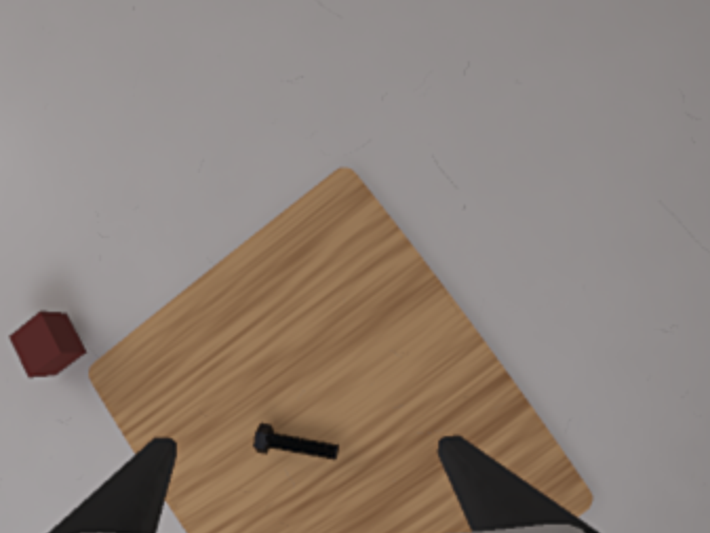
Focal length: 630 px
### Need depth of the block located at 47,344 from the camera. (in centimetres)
about 42.3 cm

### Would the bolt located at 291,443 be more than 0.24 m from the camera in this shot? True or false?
true

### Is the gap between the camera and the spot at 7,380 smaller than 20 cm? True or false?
false

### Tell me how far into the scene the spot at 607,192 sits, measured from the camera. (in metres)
about 0.413 m

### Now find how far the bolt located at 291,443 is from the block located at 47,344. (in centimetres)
about 19.3 cm

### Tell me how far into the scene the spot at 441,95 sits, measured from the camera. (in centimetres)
about 43.7 cm

